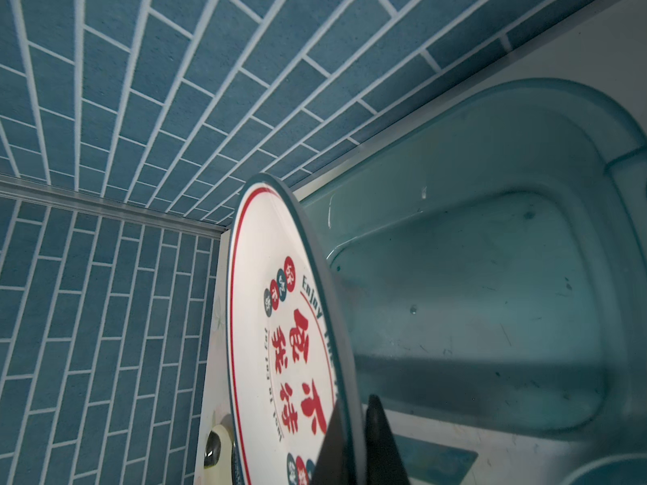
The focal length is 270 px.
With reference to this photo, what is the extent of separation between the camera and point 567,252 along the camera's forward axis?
18.7cm

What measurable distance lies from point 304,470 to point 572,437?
0.597ft

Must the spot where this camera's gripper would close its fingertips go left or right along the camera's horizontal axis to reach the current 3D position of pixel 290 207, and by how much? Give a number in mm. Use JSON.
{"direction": "left", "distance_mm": 22}

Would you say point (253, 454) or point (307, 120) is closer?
point (253, 454)

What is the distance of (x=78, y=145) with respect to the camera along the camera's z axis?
48.6 centimetres

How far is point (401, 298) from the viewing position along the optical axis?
0.953 ft

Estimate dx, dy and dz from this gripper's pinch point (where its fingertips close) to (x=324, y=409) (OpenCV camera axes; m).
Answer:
(-0.010, 0.020, 0.033)

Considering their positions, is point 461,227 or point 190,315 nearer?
point 461,227

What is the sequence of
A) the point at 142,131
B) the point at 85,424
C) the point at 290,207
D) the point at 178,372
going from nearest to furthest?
1. the point at 290,207
2. the point at 142,131
3. the point at 85,424
4. the point at 178,372

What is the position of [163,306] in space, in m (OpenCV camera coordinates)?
(-0.402, 0.154, 0.737)

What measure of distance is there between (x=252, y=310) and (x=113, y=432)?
68.4cm

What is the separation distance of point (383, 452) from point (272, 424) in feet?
0.463

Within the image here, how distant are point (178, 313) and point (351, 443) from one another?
2.610 ft

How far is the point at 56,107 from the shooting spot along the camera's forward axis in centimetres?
40.4

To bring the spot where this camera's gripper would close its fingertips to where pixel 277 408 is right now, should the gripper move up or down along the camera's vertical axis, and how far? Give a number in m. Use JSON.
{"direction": "down", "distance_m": 0.047}

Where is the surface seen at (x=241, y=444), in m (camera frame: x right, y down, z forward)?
(-0.057, 0.133, 0.196)

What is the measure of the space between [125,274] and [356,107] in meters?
0.658

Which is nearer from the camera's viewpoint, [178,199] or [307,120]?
[307,120]

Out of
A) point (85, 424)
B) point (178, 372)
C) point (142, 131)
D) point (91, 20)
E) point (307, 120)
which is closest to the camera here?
point (91, 20)

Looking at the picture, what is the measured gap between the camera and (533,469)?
180 mm

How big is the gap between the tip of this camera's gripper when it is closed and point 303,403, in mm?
63

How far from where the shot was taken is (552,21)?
0.236 meters

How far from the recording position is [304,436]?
0.478 ft

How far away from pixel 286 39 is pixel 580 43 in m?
0.257

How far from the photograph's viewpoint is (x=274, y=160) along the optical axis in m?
0.489

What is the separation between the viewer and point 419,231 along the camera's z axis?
28.8 cm

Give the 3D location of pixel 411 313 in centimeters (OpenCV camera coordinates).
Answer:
(9.4, 7.0, 27.8)
